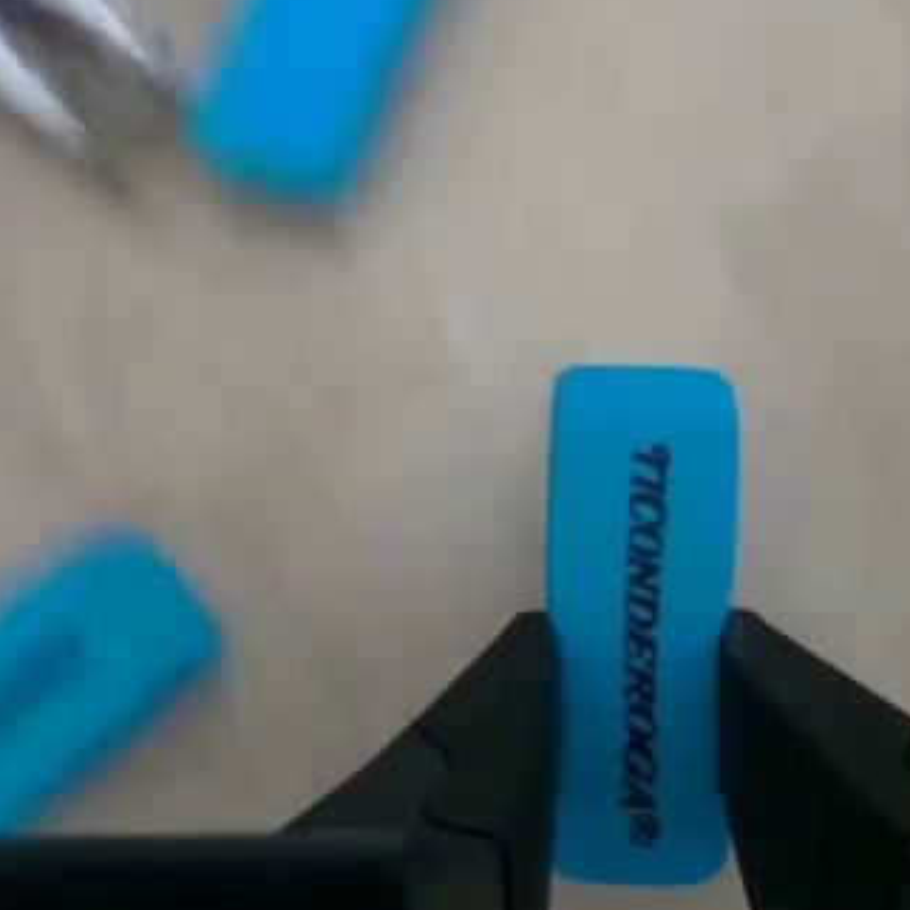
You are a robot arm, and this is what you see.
The light-blue eraser — how long is it?
Answer: ~5.6 centimeters.
How wide does the hand have to open to take the light-blue eraser?
Answer: ~1.9 centimeters.
In this picture, how far from the camera is the light-blue eraser?
Answer: ~9.9 centimeters.
